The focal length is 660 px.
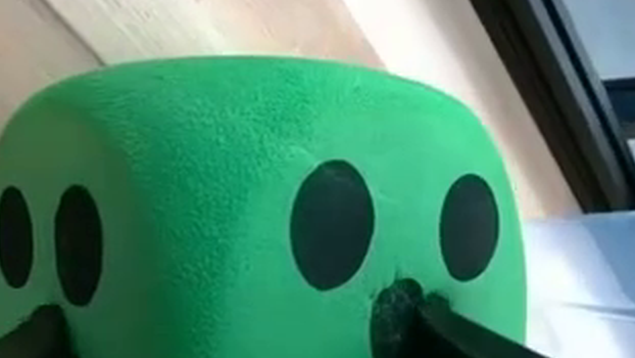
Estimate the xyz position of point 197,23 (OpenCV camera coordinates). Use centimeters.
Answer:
(-2.8, -3.5, 15.2)

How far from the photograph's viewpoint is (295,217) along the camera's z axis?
0.274 feet

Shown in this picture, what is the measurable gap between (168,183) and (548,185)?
21.0 cm

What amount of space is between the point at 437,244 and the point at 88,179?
52 mm

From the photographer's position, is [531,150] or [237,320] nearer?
[237,320]

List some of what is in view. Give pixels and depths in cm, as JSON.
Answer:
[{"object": "green die", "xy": [248, 305], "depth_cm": 7.9}]

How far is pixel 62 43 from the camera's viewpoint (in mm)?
128

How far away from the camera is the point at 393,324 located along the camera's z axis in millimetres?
96

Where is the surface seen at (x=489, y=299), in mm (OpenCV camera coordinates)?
(27, 20, 113)

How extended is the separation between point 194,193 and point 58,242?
0.025m

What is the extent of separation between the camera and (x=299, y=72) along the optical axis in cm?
9.1

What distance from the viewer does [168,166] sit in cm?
7.9

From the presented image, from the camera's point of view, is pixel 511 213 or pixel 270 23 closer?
pixel 511 213

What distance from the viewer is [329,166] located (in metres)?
0.087

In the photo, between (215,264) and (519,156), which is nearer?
(215,264)

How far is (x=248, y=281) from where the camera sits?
0.079 meters

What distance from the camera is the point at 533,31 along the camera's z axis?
9.81 inches
